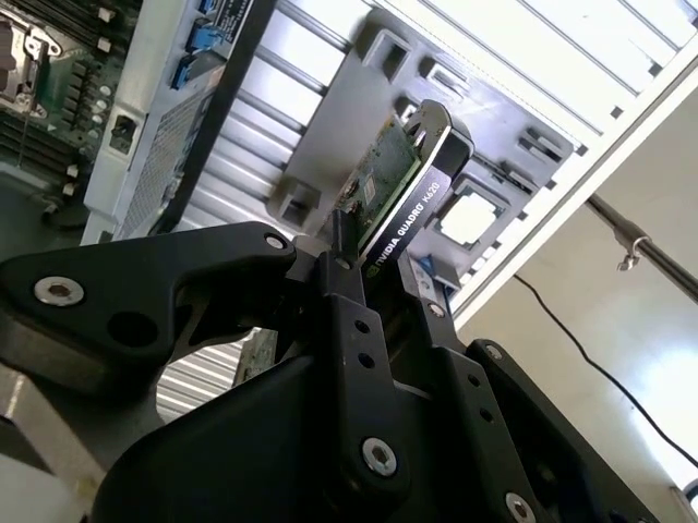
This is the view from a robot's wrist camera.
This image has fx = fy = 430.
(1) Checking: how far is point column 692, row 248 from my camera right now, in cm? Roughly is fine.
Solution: about 142 cm
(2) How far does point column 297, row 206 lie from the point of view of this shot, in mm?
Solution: about 395 mm
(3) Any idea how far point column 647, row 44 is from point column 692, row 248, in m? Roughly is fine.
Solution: about 1.41 m
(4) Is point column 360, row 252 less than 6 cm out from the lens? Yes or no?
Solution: no
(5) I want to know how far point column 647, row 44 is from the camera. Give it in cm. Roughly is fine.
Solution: about 35 cm
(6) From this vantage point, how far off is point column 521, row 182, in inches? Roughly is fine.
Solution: about 15 in
